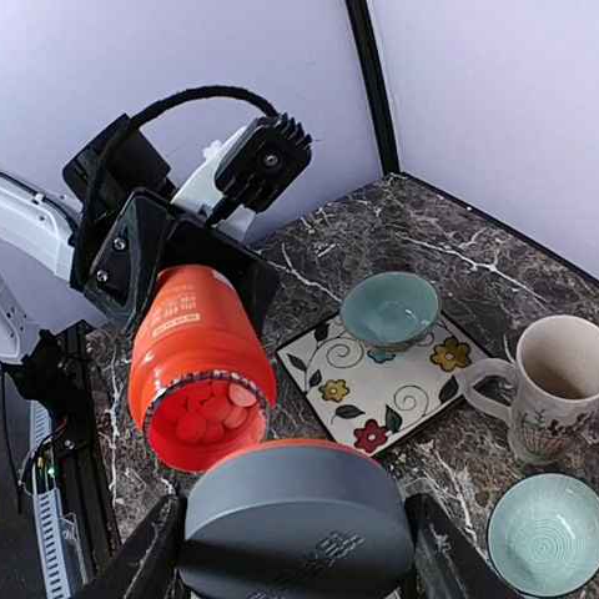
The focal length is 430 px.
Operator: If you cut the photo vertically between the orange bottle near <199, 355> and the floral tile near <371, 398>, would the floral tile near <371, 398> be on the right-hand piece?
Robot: yes
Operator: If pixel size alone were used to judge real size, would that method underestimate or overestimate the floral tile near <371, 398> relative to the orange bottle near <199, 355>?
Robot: underestimate
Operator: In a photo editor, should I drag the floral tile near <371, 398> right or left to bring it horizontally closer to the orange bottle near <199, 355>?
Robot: left
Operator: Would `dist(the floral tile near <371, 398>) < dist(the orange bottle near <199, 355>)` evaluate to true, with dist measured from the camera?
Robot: no
